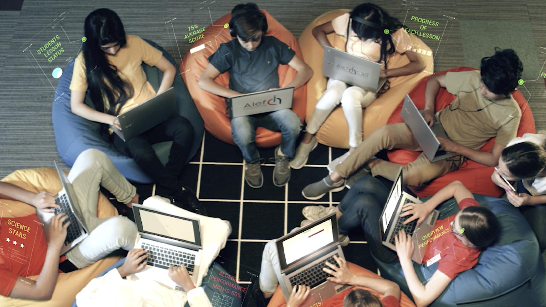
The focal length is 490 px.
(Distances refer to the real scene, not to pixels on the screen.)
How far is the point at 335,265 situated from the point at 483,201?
3.02 ft

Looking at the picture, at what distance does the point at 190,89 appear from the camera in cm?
321

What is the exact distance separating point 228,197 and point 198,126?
1.69 feet

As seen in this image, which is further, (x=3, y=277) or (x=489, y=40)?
(x=489, y=40)

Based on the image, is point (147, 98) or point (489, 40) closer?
point (147, 98)

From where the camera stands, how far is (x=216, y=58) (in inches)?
121

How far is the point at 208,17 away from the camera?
3.87m

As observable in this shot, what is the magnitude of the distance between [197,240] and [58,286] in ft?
2.35

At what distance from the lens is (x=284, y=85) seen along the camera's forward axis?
3234 millimetres

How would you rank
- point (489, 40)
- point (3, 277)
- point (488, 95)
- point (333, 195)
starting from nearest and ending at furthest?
1. point (3, 277)
2. point (488, 95)
3. point (333, 195)
4. point (489, 40)

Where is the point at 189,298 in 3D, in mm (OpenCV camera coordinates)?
(-392, 683, 2295)

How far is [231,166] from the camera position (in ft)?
10.9

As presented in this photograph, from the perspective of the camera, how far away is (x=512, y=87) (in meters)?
2.67

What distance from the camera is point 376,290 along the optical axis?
2379mm

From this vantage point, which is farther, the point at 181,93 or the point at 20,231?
the point at 181,93

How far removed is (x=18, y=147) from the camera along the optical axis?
3338mm

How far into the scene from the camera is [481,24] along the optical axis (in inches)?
156

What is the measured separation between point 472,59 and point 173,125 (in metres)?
2.35

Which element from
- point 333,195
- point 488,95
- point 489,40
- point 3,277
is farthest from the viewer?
point 489,40

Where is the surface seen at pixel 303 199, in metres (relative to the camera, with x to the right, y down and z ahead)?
(0.20, 0.30, 3.21)

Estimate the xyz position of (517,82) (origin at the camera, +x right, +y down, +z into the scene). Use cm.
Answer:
(134, -39, 267)

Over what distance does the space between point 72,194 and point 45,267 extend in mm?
384

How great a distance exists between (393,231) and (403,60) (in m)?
1.29
